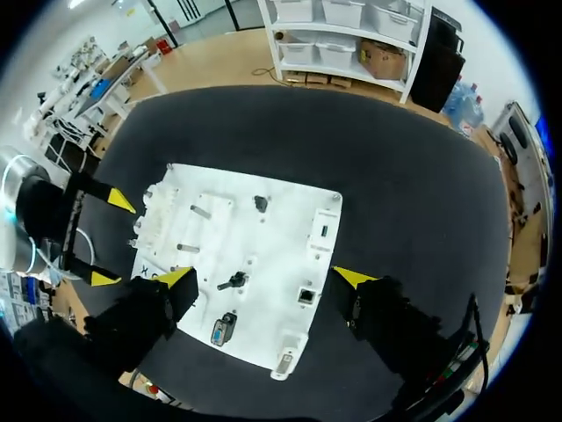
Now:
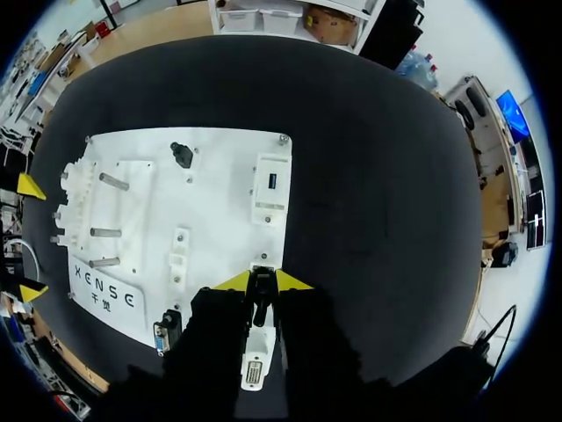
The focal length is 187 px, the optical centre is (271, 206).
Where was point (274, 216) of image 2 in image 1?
[322, 256]
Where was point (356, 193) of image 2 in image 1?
[386, 242]
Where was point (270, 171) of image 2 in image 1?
[323, 224]
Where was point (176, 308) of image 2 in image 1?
[233, 312]
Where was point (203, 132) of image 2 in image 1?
[274, 183]
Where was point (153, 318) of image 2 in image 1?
[212, 317]
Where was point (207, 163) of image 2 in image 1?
[277, 210]
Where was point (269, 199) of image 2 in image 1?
[320, 243]
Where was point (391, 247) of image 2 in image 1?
[410, 288]
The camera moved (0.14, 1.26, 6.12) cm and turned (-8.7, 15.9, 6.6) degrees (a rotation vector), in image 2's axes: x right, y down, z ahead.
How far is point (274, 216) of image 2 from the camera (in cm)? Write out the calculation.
Same point in image 1: (322, 256)
Lens distortion: small
Corrected for the turn = (322, 256) rotated by (8.7, -15.9, -6.6) degrees = (272, 222)
Disparity in y = 222 - 216 = 6 px, too small to triangulate
Depth by eye ≈ 15.8 cm
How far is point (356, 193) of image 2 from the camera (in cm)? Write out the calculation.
Same point in image 1: (386, 242)
Lens distortion: too large to triangulate
Depth by eye ≈ 18.0 cm
